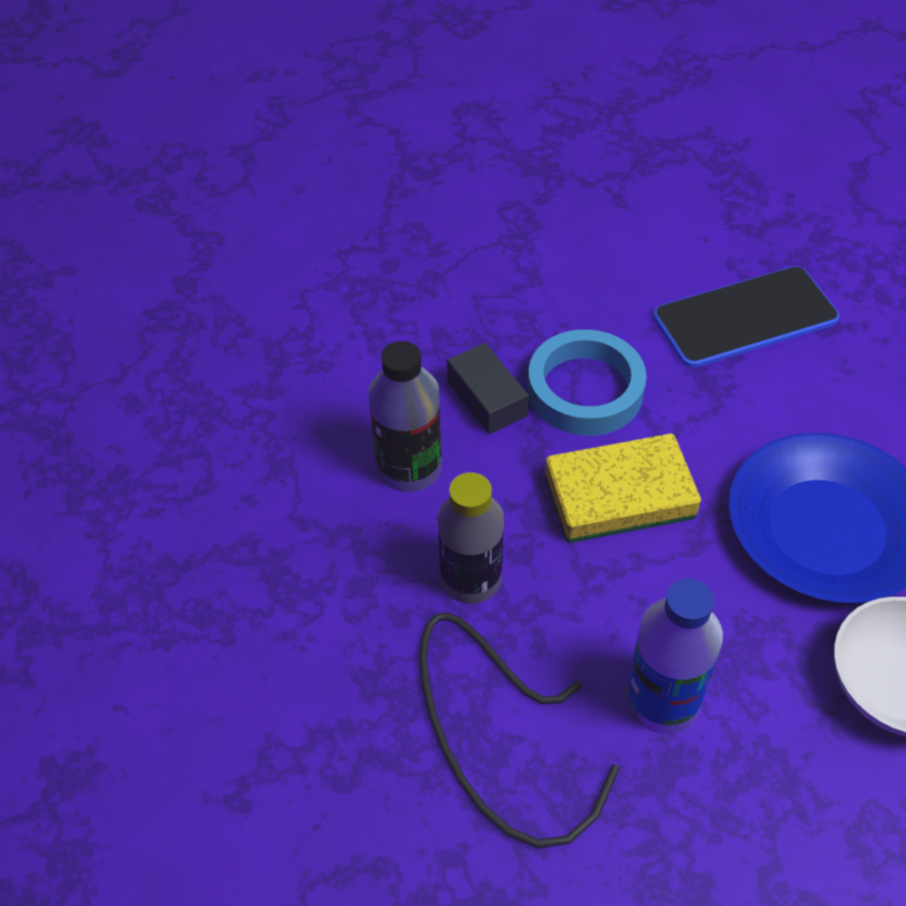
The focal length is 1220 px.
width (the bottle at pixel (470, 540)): 4.7cm.
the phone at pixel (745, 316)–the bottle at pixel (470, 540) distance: 39.5cm.
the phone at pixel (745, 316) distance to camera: 111.4cm.
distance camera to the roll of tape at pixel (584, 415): 102.6cm.
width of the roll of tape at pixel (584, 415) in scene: 10.1cm.
